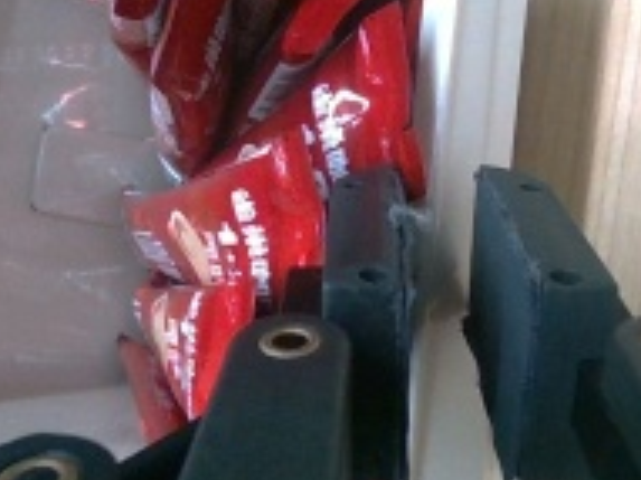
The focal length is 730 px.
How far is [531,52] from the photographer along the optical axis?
165 millimetres

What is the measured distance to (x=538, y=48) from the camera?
0.535 feet

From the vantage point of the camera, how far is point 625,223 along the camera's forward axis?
0.14 meters

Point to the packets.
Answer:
[270, 58]

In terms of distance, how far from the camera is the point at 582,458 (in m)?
0.07

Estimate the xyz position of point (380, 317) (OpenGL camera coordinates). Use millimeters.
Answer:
(6, -8, -75)

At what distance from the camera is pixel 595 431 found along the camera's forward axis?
7.0 cm

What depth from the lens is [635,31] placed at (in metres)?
0.14

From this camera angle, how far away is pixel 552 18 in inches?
6.32

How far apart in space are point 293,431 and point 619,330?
0.109 feet

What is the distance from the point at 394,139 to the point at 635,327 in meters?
0.04

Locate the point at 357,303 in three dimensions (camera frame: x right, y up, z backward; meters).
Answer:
(0.004, -0.006, -0.074)

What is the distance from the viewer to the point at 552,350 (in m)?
0.07
